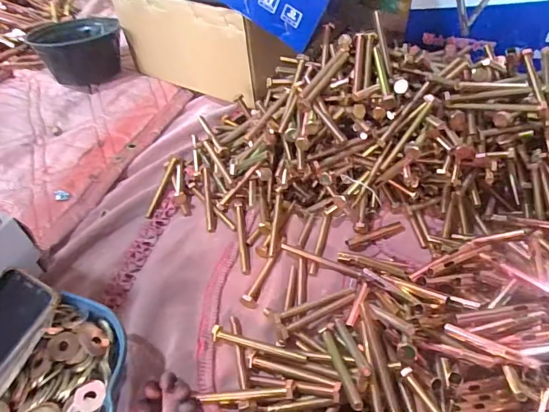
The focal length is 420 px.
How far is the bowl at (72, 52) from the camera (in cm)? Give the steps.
Opposite edges: (24, 39), (119, 39)
Physical span ≈ 17.4 cm
Apparent span = 119 - 24 = 95 px
Distance from the camera = focal length × physical span / apparent span = 420 × 17.4 / 95 = 76.9 cm
